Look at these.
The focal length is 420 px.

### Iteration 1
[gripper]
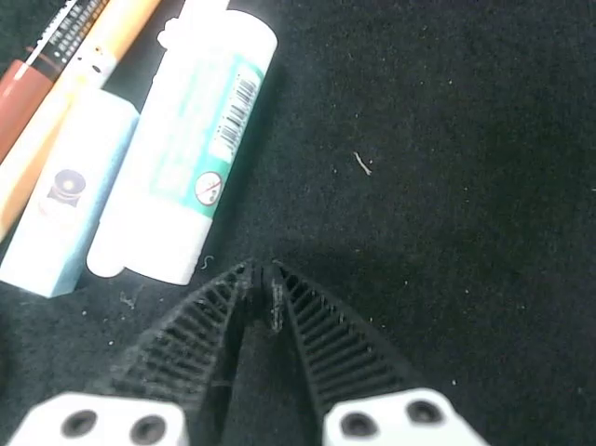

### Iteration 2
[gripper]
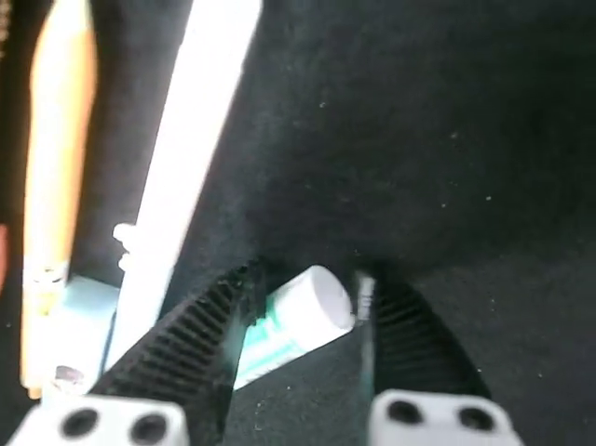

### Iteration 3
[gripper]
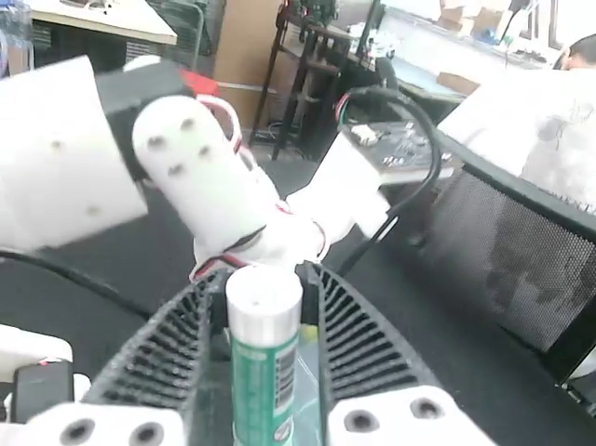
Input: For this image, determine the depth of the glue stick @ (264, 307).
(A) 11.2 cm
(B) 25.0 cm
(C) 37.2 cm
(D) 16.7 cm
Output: A
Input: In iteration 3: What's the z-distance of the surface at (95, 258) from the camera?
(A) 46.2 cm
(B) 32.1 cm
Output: A
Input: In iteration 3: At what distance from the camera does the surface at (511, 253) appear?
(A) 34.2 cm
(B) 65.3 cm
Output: B
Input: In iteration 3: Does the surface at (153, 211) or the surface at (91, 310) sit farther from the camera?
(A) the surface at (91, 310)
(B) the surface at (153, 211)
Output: B
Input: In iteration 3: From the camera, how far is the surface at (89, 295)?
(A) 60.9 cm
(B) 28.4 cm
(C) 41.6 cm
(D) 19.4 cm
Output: C
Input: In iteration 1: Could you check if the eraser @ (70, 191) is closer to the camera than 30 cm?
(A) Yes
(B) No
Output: A
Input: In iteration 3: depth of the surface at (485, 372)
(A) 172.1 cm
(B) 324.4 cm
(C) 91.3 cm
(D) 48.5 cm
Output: D
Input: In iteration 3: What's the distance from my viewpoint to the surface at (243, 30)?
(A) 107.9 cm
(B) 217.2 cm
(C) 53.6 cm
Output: B
